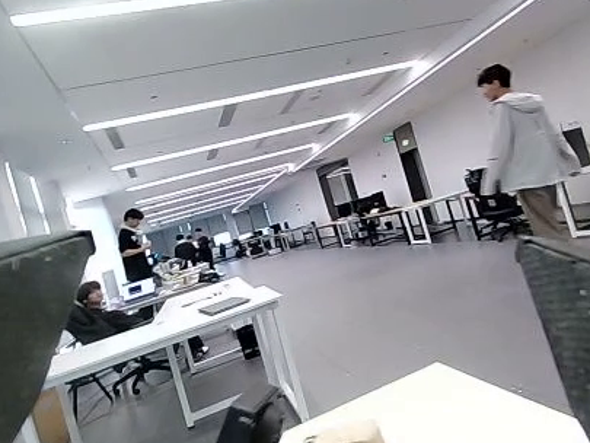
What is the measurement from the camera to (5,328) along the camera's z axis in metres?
0.07

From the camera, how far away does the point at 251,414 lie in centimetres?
23.8

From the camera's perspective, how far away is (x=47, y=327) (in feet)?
0.27

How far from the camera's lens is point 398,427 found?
0.69 metres

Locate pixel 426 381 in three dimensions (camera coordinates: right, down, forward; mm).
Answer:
(248, 301, 829)

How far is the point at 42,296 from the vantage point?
81 mm

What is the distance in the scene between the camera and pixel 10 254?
0.07m

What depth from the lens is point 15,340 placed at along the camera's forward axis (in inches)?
2.89

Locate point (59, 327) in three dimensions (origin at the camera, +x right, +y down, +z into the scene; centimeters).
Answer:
(-4.5, 2.0, 8.6)

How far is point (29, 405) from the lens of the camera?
3.08 inches

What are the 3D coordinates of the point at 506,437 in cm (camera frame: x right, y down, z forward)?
(28.1, 28.7, 58.3)

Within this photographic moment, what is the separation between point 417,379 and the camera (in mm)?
837
